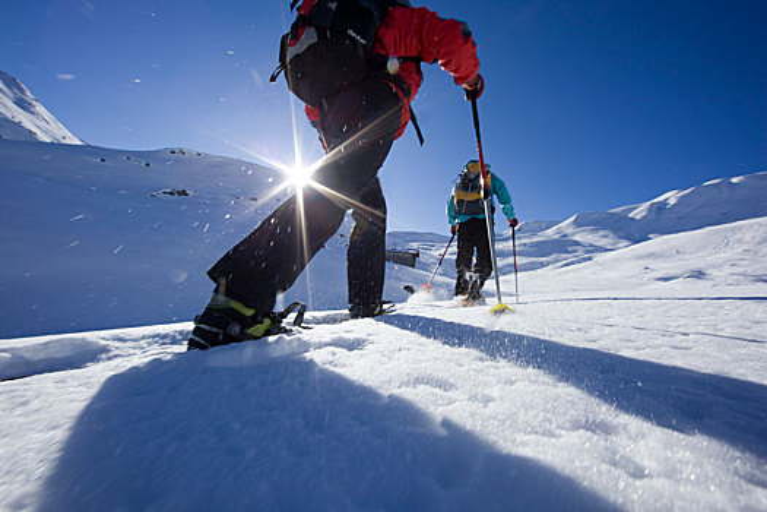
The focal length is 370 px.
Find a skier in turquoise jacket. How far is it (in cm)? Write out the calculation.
Location: (475, 227)
Edges: (469, 303), (478, 161)
Apparent size = √((478 − 469)² + (303 − 161)²) = 142 px
Real size ≈ 142.4 cm
Depth = focal length × real size / apparent size = 370 × 142.4 / 142 = 371.0 cm
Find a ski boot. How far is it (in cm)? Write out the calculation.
Location: (230, 324)
Edges: (192, 331), (281, 319)
Apparent size = √((281 − 192)² + (331 − 319)²) = 90 px
Real size ≈ 27.0 cm
Depth = focal length × real size / apparent size = 370 × 27.0 / 90 = 111.0 cm
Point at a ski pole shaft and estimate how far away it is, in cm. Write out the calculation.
Location: (487, 199)
Edges: (474, 98), (500, 303)
Apparent size = √((500 − 474)² + (303 − 98)²) = 207 px
Real size ≈ 122.5 cm
Depth = focal length × real size / apparent size = 370 × 122.5 / 207 = 219.0 cm
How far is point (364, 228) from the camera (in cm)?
191.5
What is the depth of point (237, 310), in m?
1.121
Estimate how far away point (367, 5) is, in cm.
138.1
